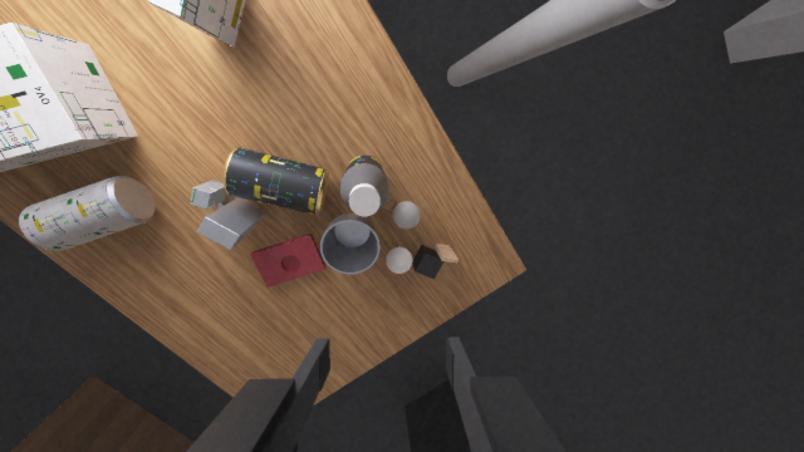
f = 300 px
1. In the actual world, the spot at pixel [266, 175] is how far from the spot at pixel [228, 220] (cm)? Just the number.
7
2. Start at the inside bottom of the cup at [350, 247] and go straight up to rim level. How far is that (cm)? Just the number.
7
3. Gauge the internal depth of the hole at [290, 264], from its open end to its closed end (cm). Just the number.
1
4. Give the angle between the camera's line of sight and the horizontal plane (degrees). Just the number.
70
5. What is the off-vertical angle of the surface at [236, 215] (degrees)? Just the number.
0
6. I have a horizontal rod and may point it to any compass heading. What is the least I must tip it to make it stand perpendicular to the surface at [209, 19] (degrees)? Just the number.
0
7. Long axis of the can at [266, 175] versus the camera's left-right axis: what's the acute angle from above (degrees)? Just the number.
16
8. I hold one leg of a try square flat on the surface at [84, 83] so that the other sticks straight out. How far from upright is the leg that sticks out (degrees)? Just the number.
90
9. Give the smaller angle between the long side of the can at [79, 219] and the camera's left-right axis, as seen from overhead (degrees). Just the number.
18
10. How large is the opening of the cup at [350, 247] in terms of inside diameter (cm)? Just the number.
8
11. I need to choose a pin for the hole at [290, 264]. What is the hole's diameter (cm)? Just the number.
3
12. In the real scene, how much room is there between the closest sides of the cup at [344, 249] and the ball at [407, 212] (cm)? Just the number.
3
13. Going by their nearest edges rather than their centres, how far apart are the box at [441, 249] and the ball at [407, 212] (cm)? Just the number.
6
